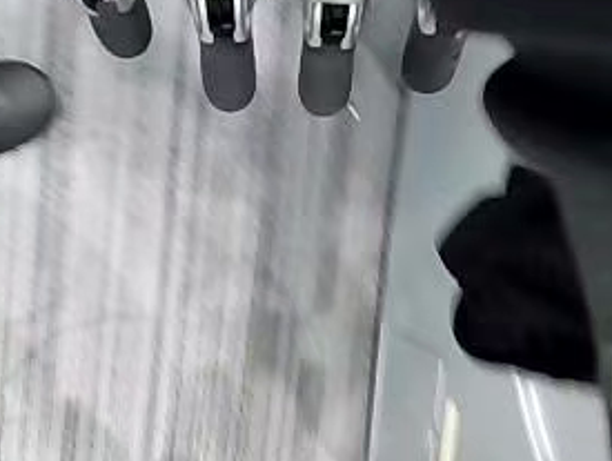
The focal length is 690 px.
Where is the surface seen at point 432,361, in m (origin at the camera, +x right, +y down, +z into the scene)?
(0.106, 0.109, 0.579)

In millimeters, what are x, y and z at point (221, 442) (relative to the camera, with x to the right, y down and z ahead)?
(-76, 190, 625)

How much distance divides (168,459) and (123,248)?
0.193m

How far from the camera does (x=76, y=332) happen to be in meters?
0.568

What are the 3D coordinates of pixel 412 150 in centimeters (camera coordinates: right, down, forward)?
(9.6, -7.3, 62.4)

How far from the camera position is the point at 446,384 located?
562mm

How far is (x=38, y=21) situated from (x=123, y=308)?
0.771 feet

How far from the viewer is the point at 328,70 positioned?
176mm

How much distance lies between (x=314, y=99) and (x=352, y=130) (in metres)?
0.442

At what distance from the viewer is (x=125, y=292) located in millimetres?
576

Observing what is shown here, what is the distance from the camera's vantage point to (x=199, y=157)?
580mm

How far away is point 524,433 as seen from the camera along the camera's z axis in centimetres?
47.1

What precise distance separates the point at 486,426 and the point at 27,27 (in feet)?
1.480

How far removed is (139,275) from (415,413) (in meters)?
0.264

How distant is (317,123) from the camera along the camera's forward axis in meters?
0.614

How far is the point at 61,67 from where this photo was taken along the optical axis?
0.530 metres

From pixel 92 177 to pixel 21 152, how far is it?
0.055 m

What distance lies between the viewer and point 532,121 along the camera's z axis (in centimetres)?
7.2
